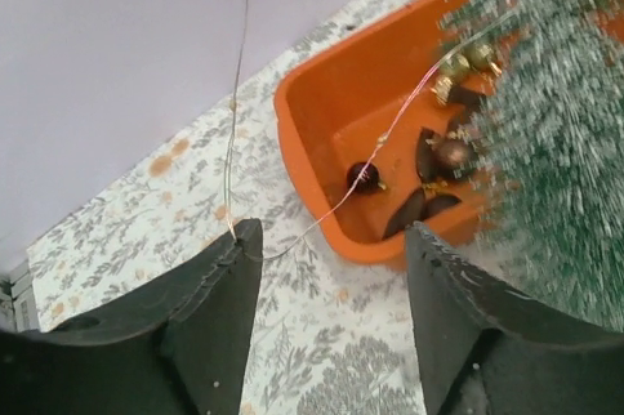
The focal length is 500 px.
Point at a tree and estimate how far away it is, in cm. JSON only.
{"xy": [607, 215], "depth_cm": 20.6}
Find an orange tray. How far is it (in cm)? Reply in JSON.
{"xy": [338, 102], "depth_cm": 62.0}
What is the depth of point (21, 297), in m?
0.72
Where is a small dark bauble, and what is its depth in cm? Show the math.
Position in the image: (369, 183)
Edges: (347, 178), (379, 178)
Apparent size = 379 - 347 = 32 px
Physical size ~ 3.6 cm
Distance from the camera = focal length * physical size / apparent size = 500 * 3.6 / 32 = 56.2 cm
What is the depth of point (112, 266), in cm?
66.3
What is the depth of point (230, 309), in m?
0.11
